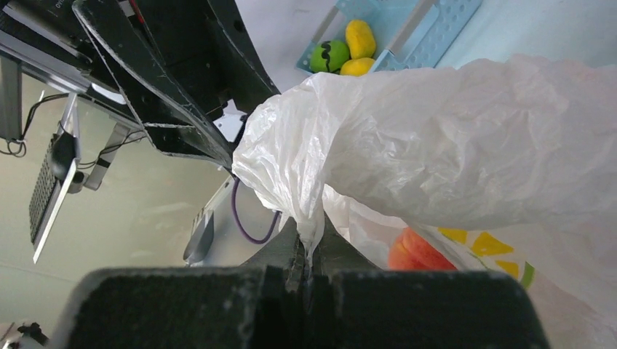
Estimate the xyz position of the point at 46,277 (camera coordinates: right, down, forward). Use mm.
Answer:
(-1087, 417, 1270)

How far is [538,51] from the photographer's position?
31.4 cm

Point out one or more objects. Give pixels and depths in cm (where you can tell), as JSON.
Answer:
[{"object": "bag", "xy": [407, 138]}, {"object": "basket", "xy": [436, 33], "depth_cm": 39.9}]

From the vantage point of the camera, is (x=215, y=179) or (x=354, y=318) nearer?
(x=354, y=318)

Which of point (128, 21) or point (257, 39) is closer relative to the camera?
point (128, 21)

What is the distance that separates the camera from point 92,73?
305 millimetres

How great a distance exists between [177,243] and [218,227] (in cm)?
69.8

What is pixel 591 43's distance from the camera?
27.7 cm

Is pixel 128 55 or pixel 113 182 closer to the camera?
pixel 128 55

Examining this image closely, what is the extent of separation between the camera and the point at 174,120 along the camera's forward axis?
0.20 metres

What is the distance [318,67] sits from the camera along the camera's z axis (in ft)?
1.91

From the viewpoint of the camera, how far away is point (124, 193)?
1221 millimetres

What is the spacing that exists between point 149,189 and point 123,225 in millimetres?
201

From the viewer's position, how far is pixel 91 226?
1239 millimetres

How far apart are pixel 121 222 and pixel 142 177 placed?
0.23 meters

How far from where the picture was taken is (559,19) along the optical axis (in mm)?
313

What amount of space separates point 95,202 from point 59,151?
0.69 m

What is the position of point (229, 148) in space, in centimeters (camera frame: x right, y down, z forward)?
(-4.8, -1.6, 18.3)
